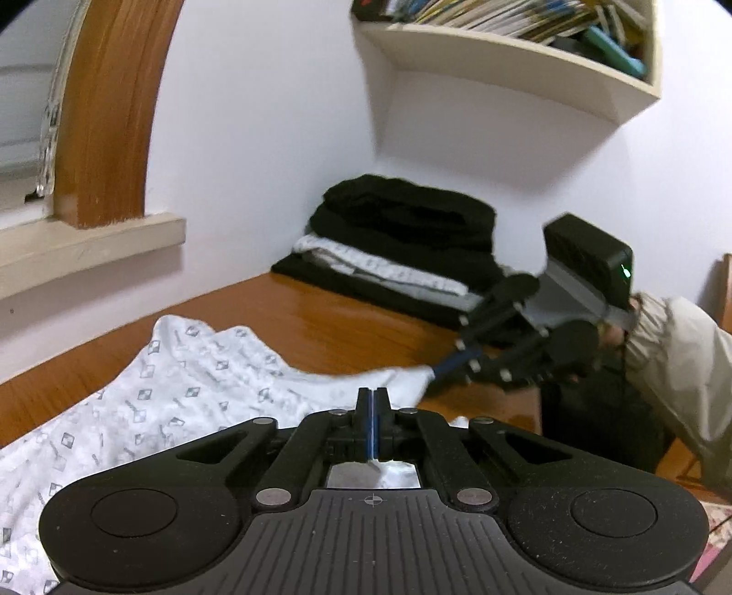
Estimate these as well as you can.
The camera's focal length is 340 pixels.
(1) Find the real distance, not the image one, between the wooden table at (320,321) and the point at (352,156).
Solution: 396 mm.
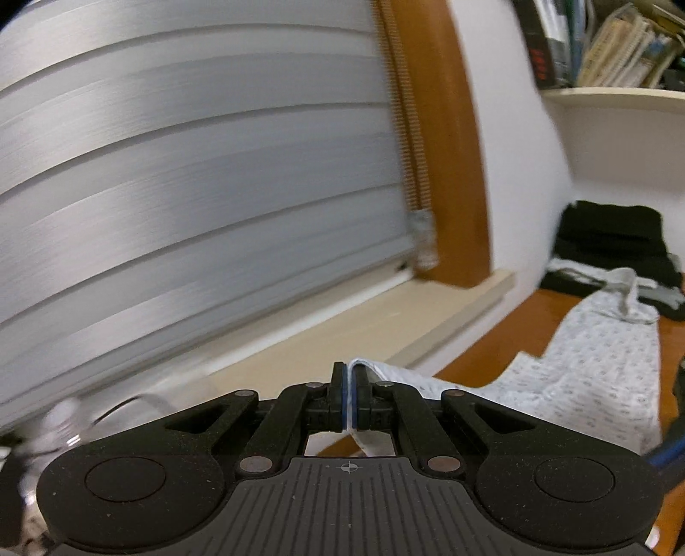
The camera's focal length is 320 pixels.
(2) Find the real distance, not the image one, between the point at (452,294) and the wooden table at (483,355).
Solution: 123 mm.
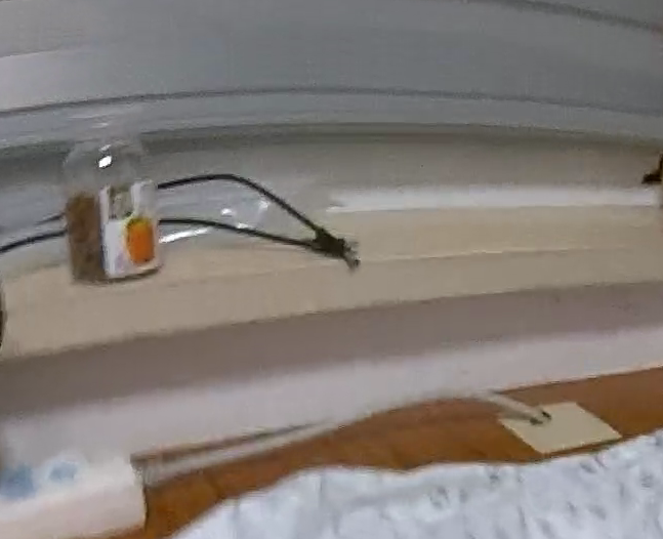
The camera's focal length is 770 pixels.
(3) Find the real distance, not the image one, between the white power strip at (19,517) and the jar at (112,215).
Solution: 153 mm.
